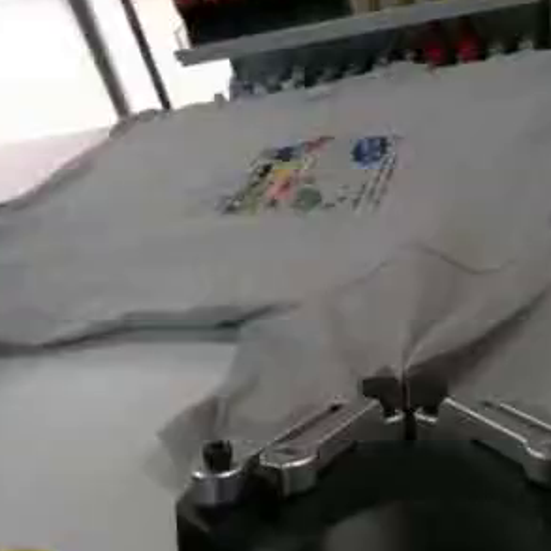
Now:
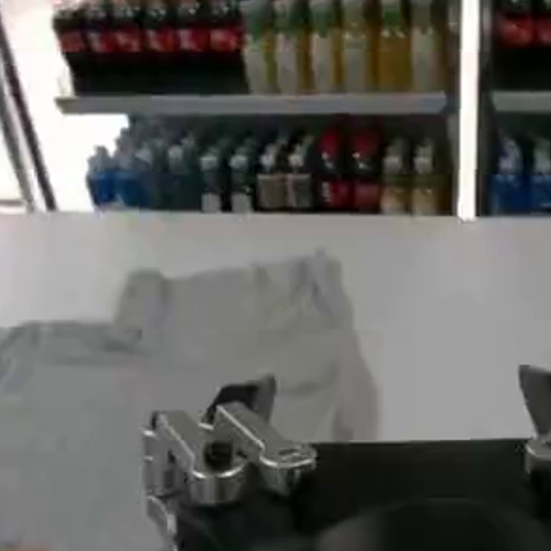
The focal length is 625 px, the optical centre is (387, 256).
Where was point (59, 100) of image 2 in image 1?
[178, 53]
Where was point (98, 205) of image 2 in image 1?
hidden
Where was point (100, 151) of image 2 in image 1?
[218, 97]
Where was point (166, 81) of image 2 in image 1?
[273, 17]
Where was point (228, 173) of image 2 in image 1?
hidden
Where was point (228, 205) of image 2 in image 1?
hidden
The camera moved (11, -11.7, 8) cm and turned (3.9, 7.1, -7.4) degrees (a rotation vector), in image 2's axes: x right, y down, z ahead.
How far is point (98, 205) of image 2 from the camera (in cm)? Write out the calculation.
In image 1: hidden, so can't triangulate
Depth ≈ 151.6 cm
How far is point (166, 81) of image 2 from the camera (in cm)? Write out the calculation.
In image 1: (273, 17)
Lens distortion: small
With the camera's turn undone = (273, 17) rotated by (-3.9, -7.1, 7.4) degrees = (224, 41)
Disparity in x = 224 - 166 = 58 px
Pixels from centre = 224 - 387 = -163 px
Depth = (focal length × move right - pixels from centre × move ahead) / disparity = (625 × 11 - (-163) × 8) / 58 = (6875 - (-1304)) / 58 = 8179 / 58 = 141.0 cm
